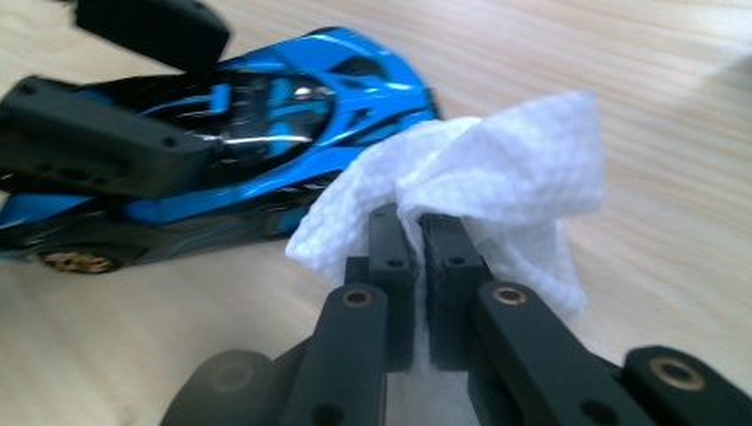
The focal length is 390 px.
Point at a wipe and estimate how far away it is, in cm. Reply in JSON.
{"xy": [502, 171], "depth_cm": 7.1}
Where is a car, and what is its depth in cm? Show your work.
Position in the image: (297, 103)
Endpoints: (199, 73), (229, 245)
Apparent size = √((229 − 199)² + (245 − 73)²) = 175 px
True size ≈ 5.5 cm
Depth = focal length × true size / apparent size = 390 × 5.5 / 175 = 12.3 cm
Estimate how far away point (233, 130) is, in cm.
11.1
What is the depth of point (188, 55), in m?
0.126
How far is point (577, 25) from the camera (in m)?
0.144
